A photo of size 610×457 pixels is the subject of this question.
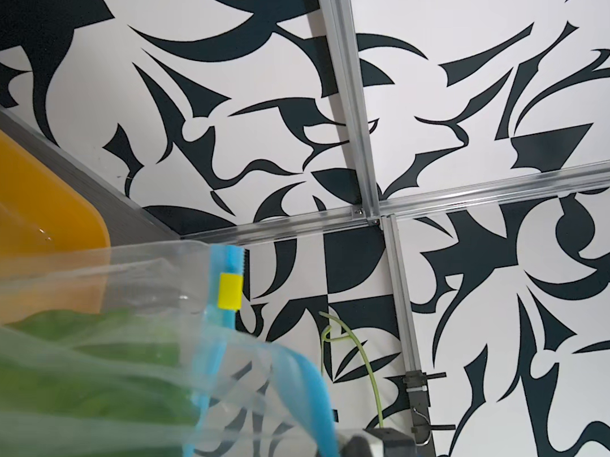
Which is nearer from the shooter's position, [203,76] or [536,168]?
[203,76]

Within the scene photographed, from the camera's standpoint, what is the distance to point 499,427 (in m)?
0.605

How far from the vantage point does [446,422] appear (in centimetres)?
62.6

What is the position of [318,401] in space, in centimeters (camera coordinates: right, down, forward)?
(0.3, 3.1, 7.0)

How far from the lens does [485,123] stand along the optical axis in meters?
0.584

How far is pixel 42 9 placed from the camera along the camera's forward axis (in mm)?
398

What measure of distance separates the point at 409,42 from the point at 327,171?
0.270 metres

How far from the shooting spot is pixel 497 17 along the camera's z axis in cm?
42.2

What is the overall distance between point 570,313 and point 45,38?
84.7cm

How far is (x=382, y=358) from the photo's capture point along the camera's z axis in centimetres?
69.8

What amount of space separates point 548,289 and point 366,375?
1.222 feet

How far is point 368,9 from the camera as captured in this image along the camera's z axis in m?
0.410

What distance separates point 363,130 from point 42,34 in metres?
0.375

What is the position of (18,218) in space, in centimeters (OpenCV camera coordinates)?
(-31.4, -0.9, 44.8)

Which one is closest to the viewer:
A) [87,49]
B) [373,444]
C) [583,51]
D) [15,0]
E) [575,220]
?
[373,444]

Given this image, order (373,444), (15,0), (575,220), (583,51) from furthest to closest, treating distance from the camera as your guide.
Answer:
(575,220) → (583,51) → (15,0) → (373,444)

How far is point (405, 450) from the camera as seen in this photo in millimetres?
214

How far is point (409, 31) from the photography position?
435 millimetres

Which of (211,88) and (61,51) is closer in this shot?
(61,51)

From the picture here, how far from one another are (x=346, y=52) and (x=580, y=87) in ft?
1.197

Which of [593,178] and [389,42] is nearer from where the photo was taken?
[389,42]

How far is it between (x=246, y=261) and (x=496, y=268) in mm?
513

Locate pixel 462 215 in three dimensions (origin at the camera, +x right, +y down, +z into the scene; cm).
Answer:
(32.8, -2.5, 75.8)
